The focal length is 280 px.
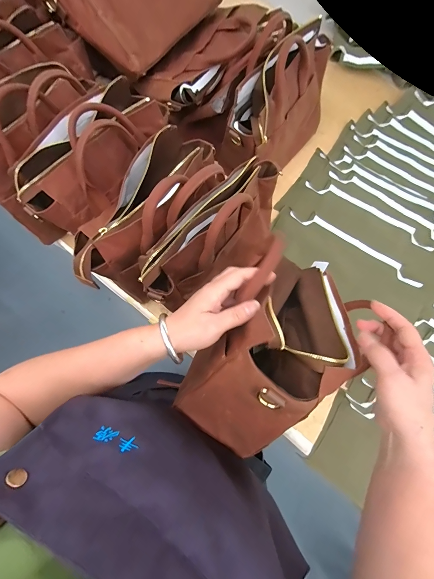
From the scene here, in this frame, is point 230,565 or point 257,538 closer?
point 230,565

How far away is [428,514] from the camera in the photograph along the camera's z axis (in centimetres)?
24.2

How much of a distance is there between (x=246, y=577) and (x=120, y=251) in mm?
372

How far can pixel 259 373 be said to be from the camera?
277 mm

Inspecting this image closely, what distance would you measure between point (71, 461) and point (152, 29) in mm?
686

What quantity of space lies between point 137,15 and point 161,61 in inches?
2.87

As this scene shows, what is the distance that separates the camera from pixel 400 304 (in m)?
0.59

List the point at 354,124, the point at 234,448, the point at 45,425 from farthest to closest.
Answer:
the point at 354,124 > the point at 234,448 > the point at 45,425

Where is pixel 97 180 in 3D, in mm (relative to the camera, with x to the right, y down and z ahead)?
(-195, -178, 454)

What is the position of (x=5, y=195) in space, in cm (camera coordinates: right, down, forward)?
(-33.8, -15.0, 44.4)

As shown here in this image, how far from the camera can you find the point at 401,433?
0.850 ft

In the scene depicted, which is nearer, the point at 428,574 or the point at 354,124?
the point at 428,574

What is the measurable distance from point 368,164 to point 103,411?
2.465 feet

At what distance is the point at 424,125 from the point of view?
0.69 m

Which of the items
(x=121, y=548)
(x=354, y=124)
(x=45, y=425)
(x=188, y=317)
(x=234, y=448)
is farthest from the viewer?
(x=354, y=124)

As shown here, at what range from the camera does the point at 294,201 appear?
638 millimetres

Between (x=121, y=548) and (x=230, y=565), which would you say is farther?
(x=230, y=565)

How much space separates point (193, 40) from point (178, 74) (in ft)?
0.29

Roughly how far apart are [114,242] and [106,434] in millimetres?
255

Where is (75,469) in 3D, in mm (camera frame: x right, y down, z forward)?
(-103, 131, 202)

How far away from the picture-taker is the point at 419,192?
2.160ft

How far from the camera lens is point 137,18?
0.51m

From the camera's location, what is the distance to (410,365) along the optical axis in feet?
0.90
